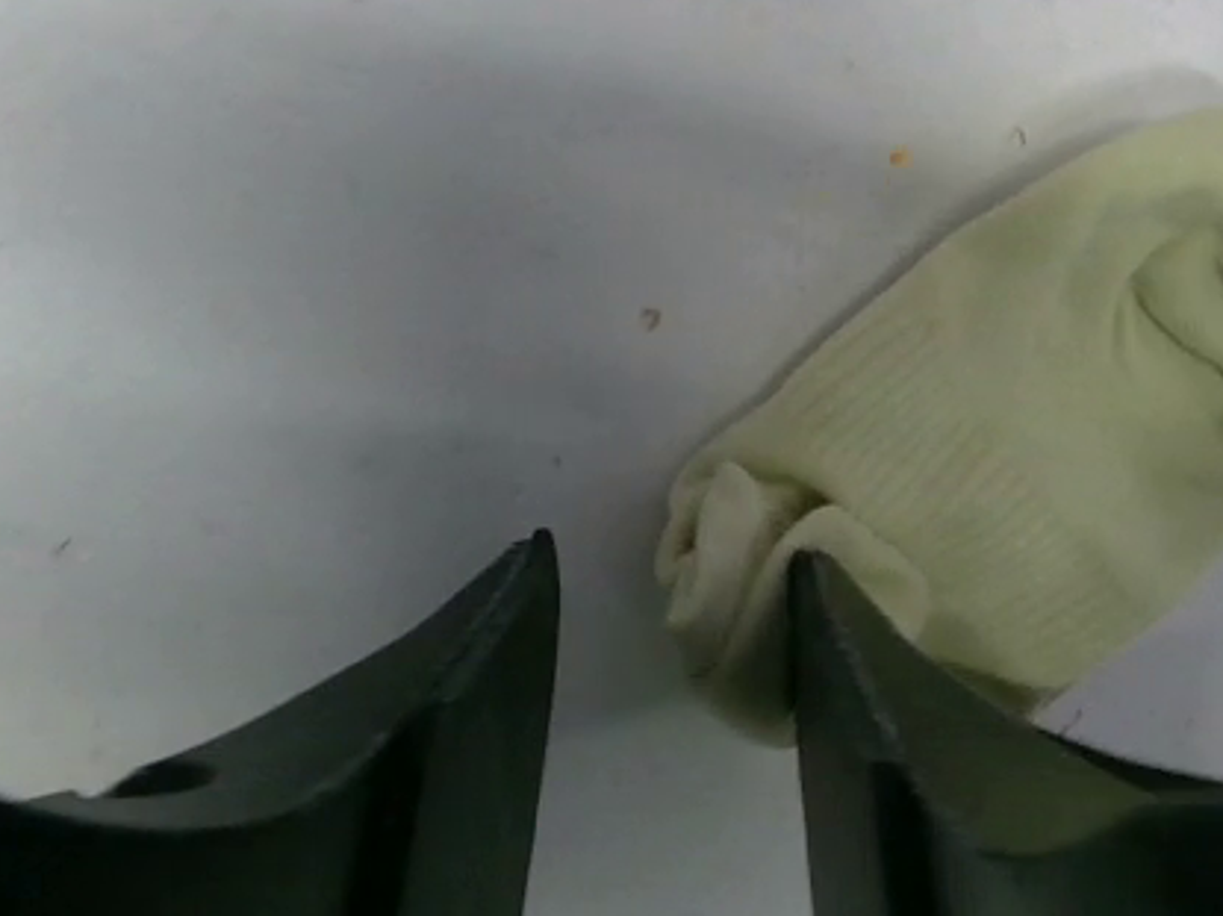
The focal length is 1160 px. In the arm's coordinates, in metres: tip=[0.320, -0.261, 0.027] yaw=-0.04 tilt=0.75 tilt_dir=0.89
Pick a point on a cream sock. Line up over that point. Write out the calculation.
Cream sock: at (1050, 431)
Going straight down, the gripper lands at: (619, 526)
Offset right in the picture ≈ 0.065 m
Offset up in the picture ≈ 0.010 m
Picture right, in the arm's axes = (cos(yaw), sin(yaw)) = (cos(-0.04), sin(-0.04)) = (0.999, -0.040)
Picture up, in the arm's axes = (-sin(yaw), cos(yaw)) = (0.040, 0.999)
Move = offset right × picture right + offset up × picture up = 0.065 × (0.999, -0.040) + 0.010 × (0.040, 0.999) = (0.065, 0.007) m
New position = tip + move = (0.320, -0.261) + (0.065, 0.007) = (0.385, -0.254) m
Length of the move = √(0.065² + 0.007²) = 0.065 m
Lined up to begin with (within 0.02 m)? 0.065 ≥ 0.02, so no
